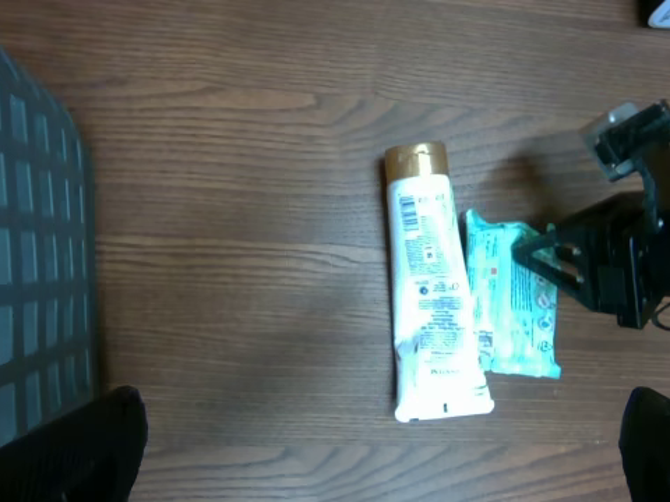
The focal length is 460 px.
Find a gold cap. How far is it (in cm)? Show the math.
Position in the image: (419, 159)
Endpoints: (386, 165), (445, 157)
Span in the image = √((445 − 386)² + (165 − 157)²) = 60 px
Real span ≈ 4.4 cm
Depth = focal length × real span ÷ span in the image = 460 × 4.4 ÷ 60 = 33.7 cm
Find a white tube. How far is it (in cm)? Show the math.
Position in the image: (444, 391)
Endpoints: (416, 144), (445, 416)
Span in the image = √((445 − 416)² + (416 − 144)²) = 274 px
Real span ≈ 20.6 cm
Depth = focal length × real span ÷ span in the image = 460 × 20.6 ÷ 274 = 34.6 cm
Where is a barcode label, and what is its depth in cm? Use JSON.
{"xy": [406, 201], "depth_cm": 33.1}
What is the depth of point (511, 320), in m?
0.354
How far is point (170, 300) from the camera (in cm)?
34.9
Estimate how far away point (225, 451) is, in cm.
35.0
